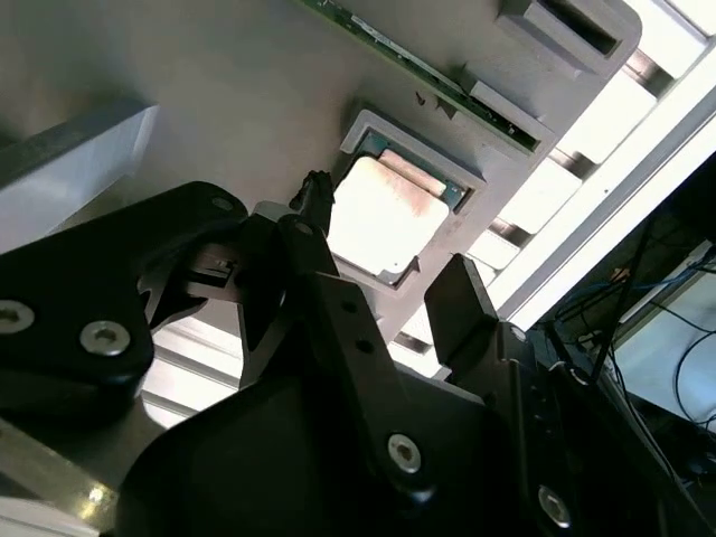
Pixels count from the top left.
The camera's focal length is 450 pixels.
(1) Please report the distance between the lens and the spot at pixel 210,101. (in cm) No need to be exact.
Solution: Approx. 17 cm
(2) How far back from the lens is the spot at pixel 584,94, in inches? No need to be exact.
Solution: Approx. 6 in
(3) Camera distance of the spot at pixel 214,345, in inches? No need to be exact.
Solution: Approx. 10 in
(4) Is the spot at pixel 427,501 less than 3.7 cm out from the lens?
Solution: No
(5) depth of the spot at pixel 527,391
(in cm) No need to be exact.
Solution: Approx. 9 cm
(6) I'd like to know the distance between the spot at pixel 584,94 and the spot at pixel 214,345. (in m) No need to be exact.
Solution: Approx. 0.21 m
